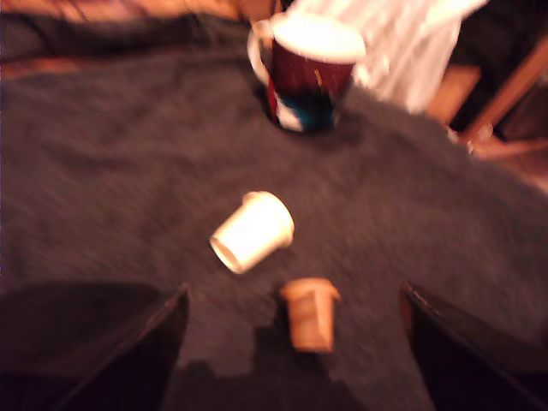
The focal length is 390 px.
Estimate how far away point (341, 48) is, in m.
0.358
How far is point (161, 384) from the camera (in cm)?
10.7
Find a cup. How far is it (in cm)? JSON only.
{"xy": [259, 227], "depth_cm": 23.0}
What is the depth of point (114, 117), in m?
0.322
